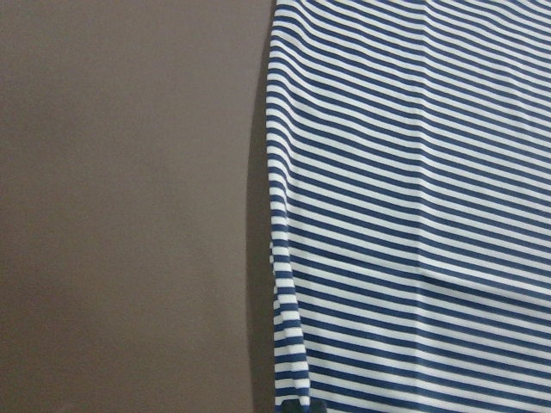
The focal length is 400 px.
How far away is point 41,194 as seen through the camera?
6.54 inches

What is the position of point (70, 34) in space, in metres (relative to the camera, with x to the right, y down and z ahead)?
(-0.094, -0.080, 0.183)

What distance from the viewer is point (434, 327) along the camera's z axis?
19.7 centimetres

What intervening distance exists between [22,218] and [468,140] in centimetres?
22.9

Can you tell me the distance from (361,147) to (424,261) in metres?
0.07

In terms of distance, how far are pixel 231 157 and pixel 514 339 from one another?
0.562 ft

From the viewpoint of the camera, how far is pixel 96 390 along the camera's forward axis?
15.6cm

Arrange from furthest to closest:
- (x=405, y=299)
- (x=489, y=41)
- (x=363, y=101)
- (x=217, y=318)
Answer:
(x=489, y=41)
(x=363, y=101)
(x=405, y=299)
(x=217, y=318)

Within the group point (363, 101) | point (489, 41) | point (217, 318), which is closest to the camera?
point (217, 318)

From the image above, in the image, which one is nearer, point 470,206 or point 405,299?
point 405,299

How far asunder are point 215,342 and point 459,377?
0.12m

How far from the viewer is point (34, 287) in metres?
0.16

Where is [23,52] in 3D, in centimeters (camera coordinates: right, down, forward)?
(-11.2, -6.9, 17.7)

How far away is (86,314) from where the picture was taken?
160mm

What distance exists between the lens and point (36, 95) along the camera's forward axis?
6.85 inches

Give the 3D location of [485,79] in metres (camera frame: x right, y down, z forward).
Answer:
(0.128, -0.079, 0.245)

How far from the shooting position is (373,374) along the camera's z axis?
18.4cm

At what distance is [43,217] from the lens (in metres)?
0.17

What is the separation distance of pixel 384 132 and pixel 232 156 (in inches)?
3.41

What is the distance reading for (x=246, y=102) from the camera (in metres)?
0.19

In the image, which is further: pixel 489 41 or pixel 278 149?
pixel 489 41

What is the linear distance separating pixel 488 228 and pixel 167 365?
0.18 meters
